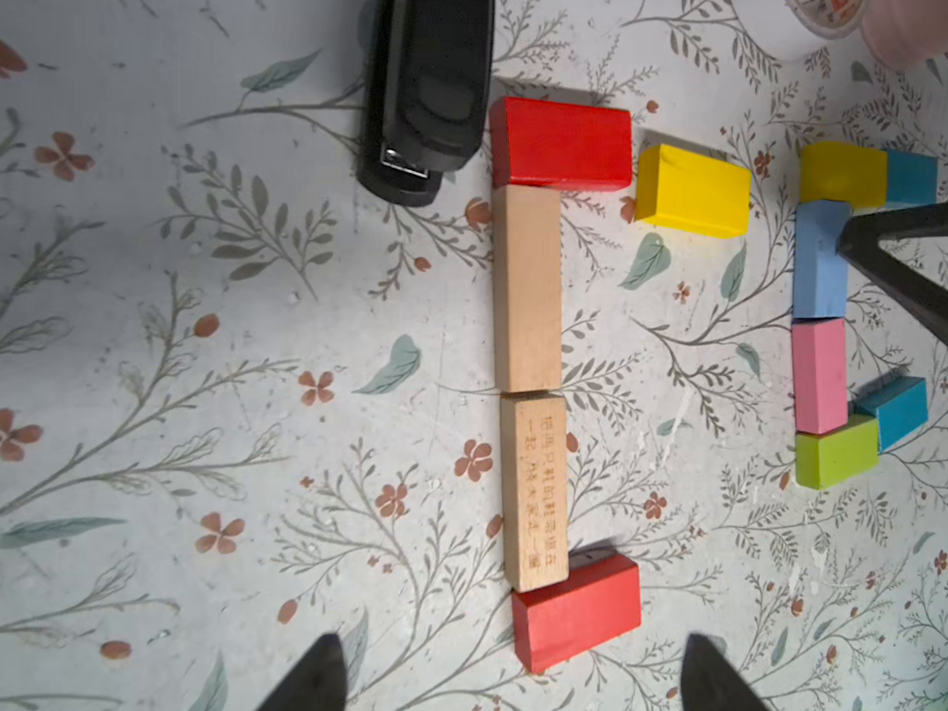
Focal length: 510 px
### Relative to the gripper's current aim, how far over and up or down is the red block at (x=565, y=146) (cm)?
2.2 centimeters to the right and 7.1 centimeters up in the gripper's frame.

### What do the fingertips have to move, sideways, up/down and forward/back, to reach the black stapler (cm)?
Approximately 2.3 centimeters to the left, 9.3 centimeters up and 10.3 centimeters forward.

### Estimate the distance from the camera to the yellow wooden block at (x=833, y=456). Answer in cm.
Around 30.1 centimeters.

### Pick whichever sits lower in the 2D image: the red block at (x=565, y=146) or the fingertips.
In the 2D image, the fingertips appear lower than the red block at (x=565, y=146).

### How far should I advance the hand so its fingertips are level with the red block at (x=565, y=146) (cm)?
The red block at (x=565, y=146) is 15.5 centimeters ahead.

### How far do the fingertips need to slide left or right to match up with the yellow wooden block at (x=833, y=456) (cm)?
Probably 19.1 centimeters to the right.

